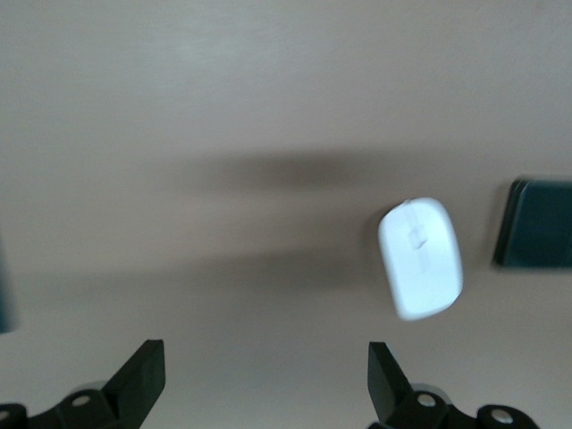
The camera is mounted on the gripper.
The camera sees the spot at [550, 218] at a depth of three hundred three millimetres.
The 3D distance between the spot at [449, 190] and the spot at [342, 60] comes to one hundred forty-one millimetres.
Depth-wise, of the spot at [343, 225] and the spot at [342, 60], the nearer is the spot at [342, 60].
The real-world distance between the spot at [278, 401] and the spot at [343, 225] is approximately two hundred one millimetres.
In camera coordinates, the spot at [449, 190] has a depth of two hundred ninety-seven millimetres.
Seen from the camera, the spot at [406, 49] lies at a depth of two hundred fifty-eight millimetres.
